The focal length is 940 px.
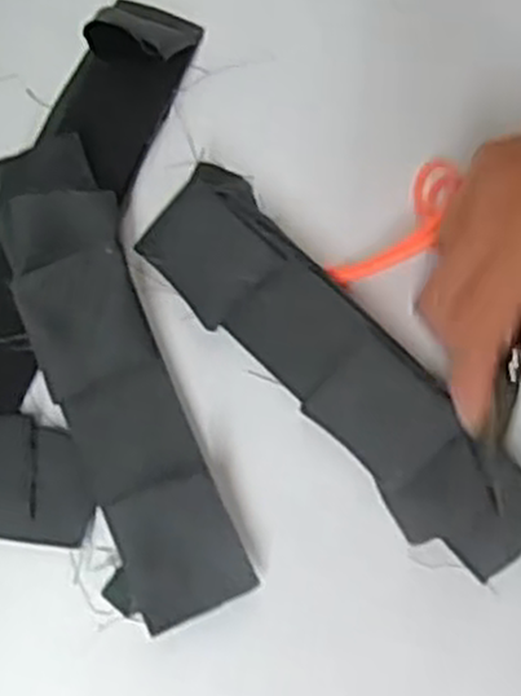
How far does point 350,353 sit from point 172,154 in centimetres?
12.0

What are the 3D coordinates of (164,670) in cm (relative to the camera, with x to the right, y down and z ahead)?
(-3.9, 12.6, 39.8)

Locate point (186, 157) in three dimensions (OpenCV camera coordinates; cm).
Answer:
(-3.3, -8.6, 41.5)

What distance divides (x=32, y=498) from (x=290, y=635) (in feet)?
0.38

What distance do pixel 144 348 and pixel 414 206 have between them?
141 millimetres

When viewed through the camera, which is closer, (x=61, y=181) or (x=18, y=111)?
(x=61, y=181)

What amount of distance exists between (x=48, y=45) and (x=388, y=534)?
26.7 cm

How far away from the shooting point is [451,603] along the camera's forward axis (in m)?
0.40

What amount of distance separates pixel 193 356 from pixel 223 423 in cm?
3.1

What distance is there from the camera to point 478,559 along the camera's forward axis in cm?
40.3

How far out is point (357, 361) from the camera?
15.46 inches

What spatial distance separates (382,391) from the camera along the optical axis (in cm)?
39.3

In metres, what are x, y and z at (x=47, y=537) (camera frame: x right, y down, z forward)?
(-0.087, 0.075, 0.393)

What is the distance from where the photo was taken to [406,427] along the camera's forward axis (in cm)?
39.3

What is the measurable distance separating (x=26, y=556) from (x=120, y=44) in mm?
217

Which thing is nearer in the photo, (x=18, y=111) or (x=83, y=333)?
(x=83, y=333)

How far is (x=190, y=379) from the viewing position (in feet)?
1.33

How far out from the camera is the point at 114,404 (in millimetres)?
386

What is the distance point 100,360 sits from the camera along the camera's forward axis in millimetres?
382

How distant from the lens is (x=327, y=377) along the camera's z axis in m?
0.40
